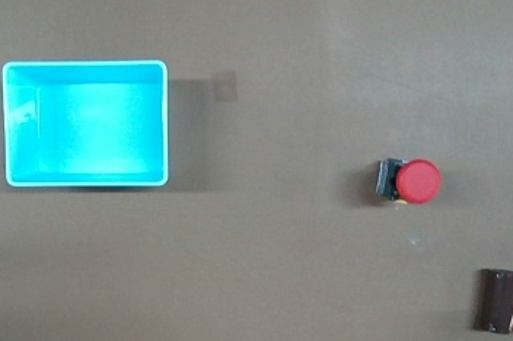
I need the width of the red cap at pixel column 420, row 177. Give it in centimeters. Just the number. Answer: 3.8
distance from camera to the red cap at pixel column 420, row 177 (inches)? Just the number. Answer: 19.2
